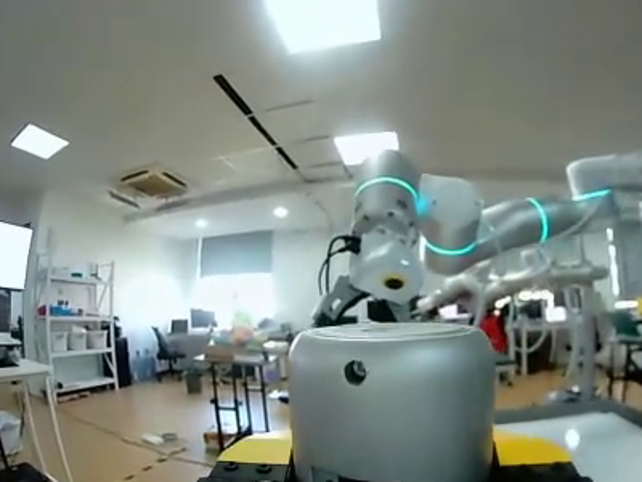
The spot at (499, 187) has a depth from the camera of 3798 mm.
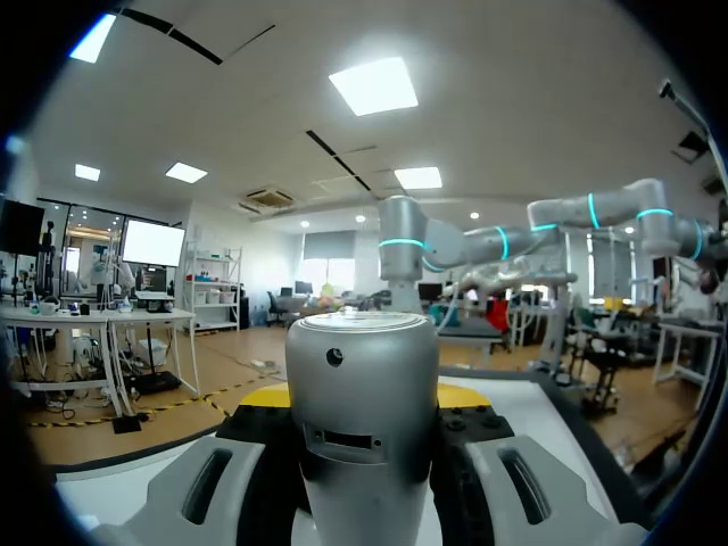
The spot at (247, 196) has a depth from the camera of 3808 mm.
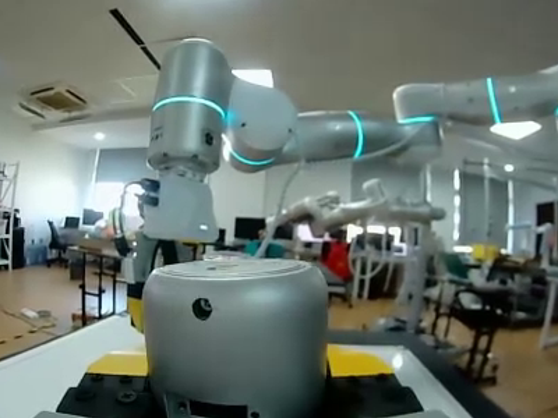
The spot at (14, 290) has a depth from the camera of 2302 mm.
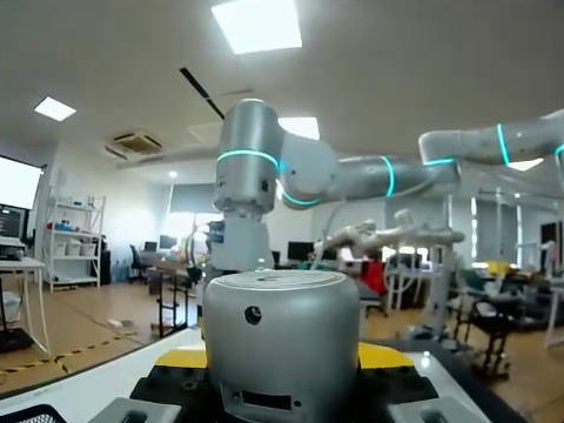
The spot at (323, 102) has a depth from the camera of 2616 mm.
